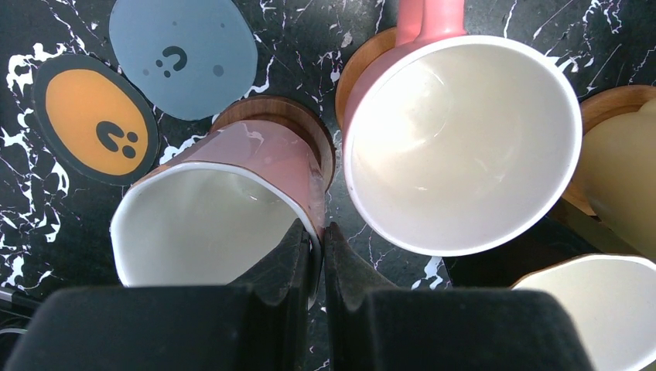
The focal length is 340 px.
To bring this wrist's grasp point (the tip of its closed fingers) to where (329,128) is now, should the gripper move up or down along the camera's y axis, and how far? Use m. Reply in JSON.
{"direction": "up", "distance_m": 0.058}

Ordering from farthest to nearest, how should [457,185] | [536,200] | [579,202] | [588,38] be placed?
1. [579,202]
2. [588,38]
3. [457,185]
4. [536,200]

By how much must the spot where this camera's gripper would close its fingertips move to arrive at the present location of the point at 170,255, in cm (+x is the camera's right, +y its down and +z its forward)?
(-6.8, 1.3, 0.6)

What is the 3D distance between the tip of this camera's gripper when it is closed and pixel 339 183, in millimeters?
97

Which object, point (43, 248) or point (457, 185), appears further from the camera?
point (43, 248)

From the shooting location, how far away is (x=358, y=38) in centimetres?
20.1

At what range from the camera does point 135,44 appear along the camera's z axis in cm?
20.6

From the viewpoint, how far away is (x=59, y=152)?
240mm

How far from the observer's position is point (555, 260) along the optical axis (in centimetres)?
13.0

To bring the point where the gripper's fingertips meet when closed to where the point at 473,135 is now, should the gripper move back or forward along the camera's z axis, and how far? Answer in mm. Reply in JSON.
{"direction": "forward", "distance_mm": 22}

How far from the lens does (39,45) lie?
0.689ft

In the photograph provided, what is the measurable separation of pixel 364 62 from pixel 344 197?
0.314ft

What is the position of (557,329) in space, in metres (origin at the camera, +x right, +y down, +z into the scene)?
(0.022, 0.013, 0.031)

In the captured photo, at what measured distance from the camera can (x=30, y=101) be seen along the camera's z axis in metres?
0.225

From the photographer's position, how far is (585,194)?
8.35 inches

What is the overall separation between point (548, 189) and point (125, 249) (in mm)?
164

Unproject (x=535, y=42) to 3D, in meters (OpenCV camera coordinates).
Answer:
(0.128, -0.088, 0.198)

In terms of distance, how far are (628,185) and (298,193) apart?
175mm

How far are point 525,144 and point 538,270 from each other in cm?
5.0

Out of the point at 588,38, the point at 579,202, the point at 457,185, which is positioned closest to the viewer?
the point at 457,185

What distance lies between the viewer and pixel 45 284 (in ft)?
0.974

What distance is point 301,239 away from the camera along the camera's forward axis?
0.117 m

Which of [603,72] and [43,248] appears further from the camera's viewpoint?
[43,248]

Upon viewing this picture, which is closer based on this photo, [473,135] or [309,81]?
[473,135]

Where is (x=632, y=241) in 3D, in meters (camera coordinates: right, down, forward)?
(0.163, 0.028, 0.173)

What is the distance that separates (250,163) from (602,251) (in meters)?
0.139

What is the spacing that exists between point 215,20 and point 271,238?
0.134 meters
